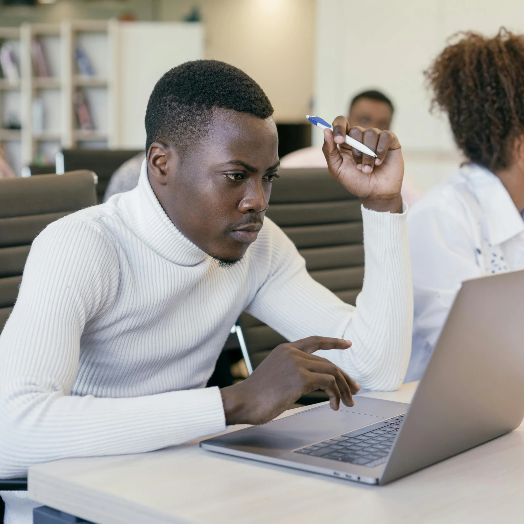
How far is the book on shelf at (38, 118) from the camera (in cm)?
666.4
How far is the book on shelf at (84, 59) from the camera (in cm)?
643.4
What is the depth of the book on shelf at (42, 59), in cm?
657.8
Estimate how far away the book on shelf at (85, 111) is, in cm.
650.8
